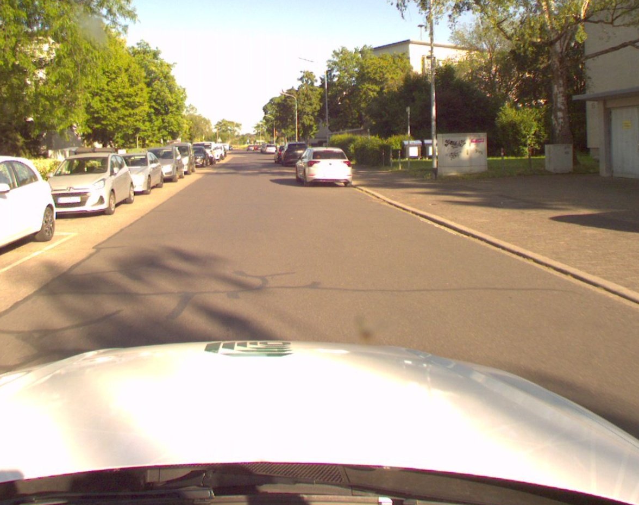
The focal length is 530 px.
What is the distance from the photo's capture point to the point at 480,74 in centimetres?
6601

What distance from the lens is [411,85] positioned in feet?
145

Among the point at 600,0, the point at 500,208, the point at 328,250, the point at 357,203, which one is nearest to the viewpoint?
the point at 328,250

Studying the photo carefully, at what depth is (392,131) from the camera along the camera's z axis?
4509 centimetres

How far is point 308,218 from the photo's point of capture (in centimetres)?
1107

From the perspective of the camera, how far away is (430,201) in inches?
558

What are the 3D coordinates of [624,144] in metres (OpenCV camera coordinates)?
(9.57, -3.51, 18.20)

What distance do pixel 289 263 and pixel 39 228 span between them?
14.8 feet

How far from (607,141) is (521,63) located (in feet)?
151

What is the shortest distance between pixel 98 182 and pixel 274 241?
18.6 feet

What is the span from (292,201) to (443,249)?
6.59 metres

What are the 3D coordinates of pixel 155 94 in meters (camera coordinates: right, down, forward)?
(-14.64, -13.49, 43.68)

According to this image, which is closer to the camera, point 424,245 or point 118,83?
point 424,245

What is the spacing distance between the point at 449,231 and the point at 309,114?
69.9 metres

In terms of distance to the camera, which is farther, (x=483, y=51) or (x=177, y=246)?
(x=483, y=51)

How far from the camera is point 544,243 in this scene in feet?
28.1

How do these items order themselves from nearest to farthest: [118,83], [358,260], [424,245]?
[358,260] → [424,245] → [118,83]

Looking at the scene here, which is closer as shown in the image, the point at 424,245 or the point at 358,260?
the point at 358,260

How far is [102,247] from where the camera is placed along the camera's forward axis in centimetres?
799

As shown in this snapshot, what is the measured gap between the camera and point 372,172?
24935 mm

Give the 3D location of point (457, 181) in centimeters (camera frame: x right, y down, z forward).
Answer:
(443, -236, 1825)

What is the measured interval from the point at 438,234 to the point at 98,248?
222 inches

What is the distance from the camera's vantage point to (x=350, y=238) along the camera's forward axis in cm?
881
